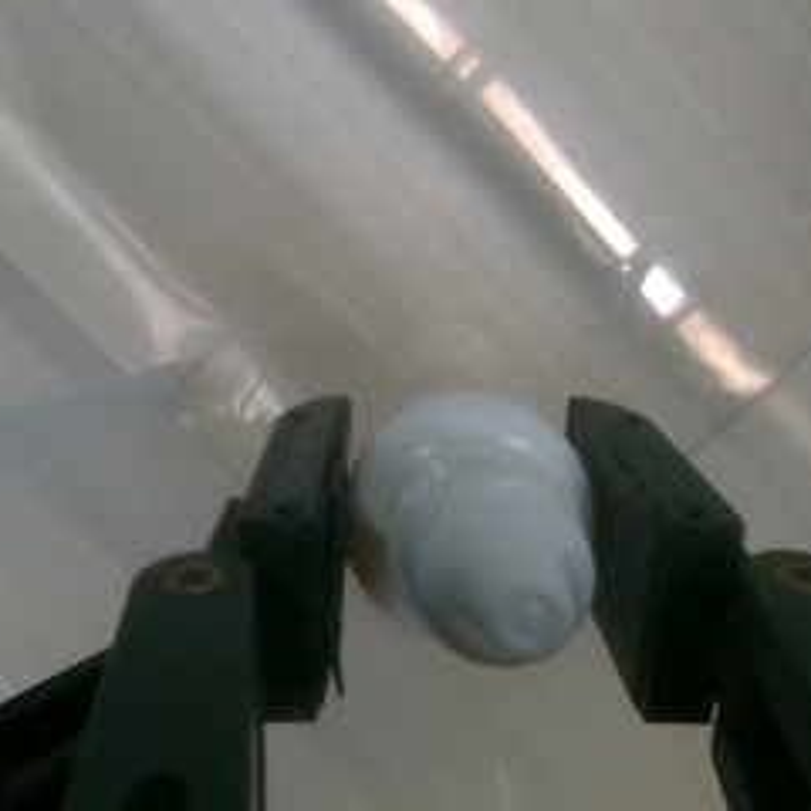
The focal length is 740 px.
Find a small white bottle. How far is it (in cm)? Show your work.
Position in the image: (471, 481)
Endpoints: (366, 528), (586, 528)
Size in the image = 586 - 366 = 220 px
Actual size: about 2.5 cm
Distance from the camera = focal length * actual size / size in the image = 740 * 2.5 / 220 = 8.4 cm
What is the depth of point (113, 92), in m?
0.156
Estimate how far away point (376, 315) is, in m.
0.163
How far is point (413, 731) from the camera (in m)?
0.184
